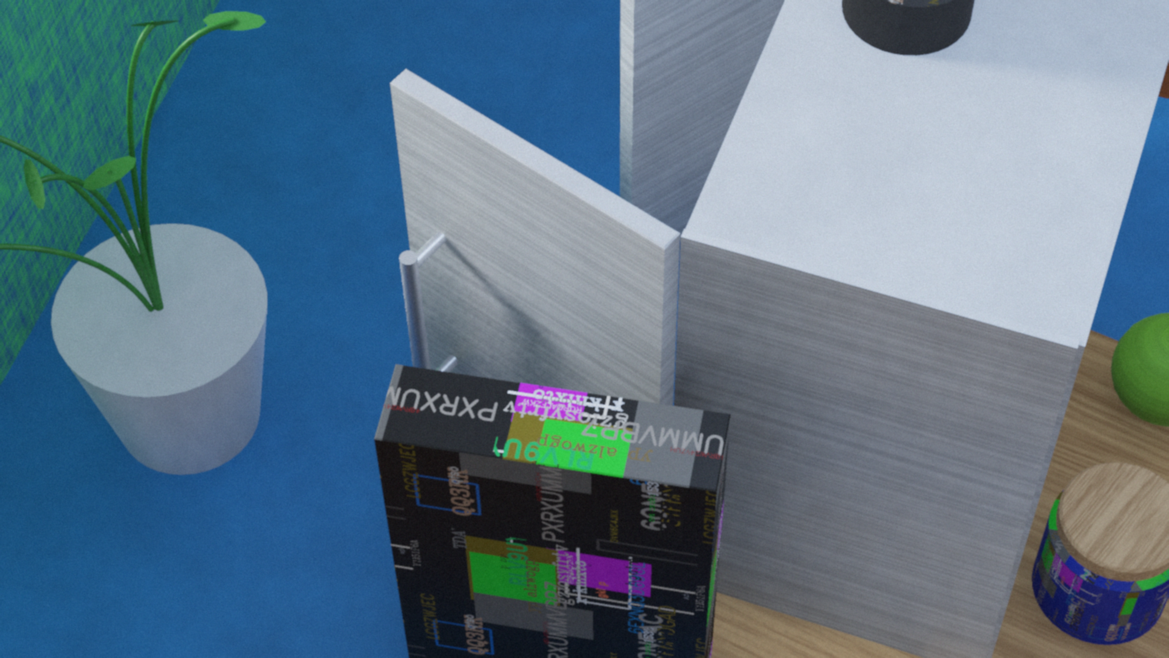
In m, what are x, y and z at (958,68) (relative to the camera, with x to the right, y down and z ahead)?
(0.214, -0.149, 1.267)

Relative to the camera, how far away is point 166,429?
4.860 ft

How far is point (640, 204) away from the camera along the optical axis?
5.224 feet

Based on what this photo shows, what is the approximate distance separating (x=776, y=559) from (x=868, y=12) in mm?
372

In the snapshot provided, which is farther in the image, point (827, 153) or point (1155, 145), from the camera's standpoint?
point (1155, 145)

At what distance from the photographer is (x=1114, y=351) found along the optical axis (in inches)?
61.21

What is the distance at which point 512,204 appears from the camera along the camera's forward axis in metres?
1.269

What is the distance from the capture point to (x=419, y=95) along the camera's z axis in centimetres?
125.9

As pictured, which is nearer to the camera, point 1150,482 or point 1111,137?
point 1111,137

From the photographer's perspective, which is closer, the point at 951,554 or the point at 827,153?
the point at 827,153

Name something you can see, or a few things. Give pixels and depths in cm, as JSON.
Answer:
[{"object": "jar", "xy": [1105, 554], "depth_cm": 139.3}]

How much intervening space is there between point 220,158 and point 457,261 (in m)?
0.424

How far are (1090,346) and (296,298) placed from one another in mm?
583

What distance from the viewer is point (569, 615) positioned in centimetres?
135.0

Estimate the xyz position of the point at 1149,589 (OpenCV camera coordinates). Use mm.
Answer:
(358, 165, 1402)

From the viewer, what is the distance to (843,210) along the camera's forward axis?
1.207 meters

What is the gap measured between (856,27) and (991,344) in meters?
0.218

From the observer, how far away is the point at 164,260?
1.499 meters
